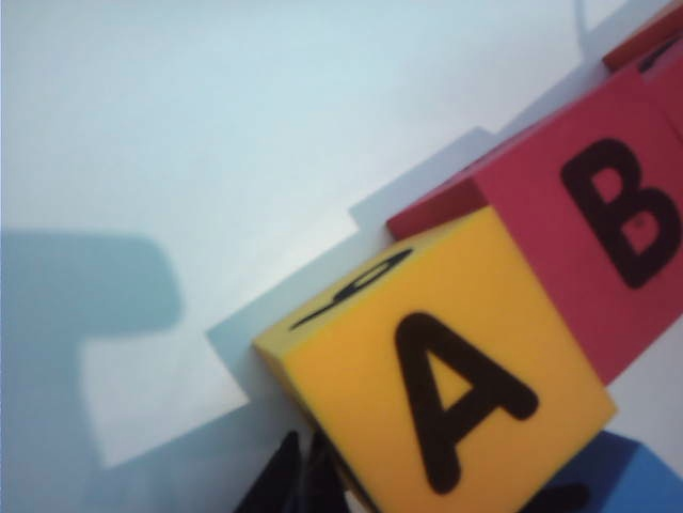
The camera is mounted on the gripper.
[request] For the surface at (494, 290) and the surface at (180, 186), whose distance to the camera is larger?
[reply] surface at (180, 186)
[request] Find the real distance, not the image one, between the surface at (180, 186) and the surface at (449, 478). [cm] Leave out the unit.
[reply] 9.5
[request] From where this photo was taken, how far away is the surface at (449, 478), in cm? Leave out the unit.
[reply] 8.2
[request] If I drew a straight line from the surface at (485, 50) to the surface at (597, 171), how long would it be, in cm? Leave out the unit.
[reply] 7.7
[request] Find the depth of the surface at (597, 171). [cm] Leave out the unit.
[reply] 9.8
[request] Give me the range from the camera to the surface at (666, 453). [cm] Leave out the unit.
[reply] 15.9
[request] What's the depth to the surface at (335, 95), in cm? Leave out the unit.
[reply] 14.2
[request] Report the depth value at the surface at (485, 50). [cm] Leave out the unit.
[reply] 15.7
